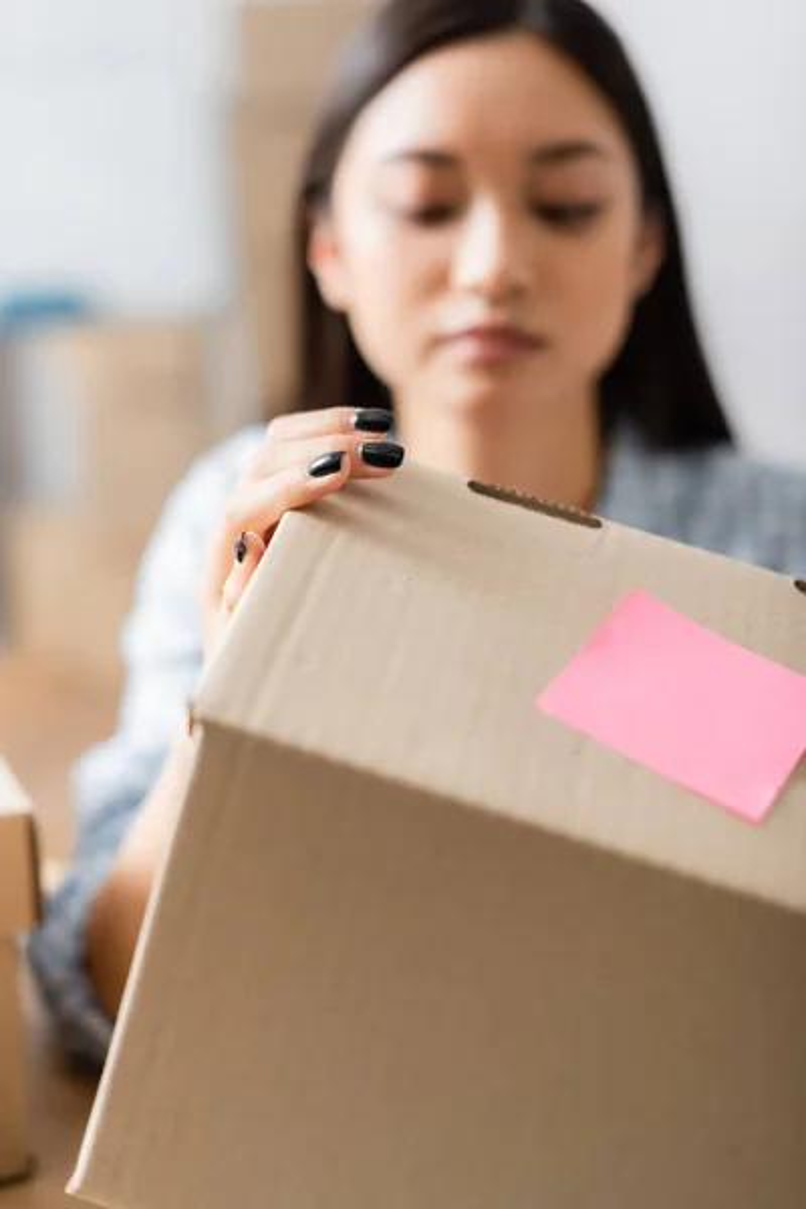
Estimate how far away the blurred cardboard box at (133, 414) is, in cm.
218.8
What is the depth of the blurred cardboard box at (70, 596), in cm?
219.9
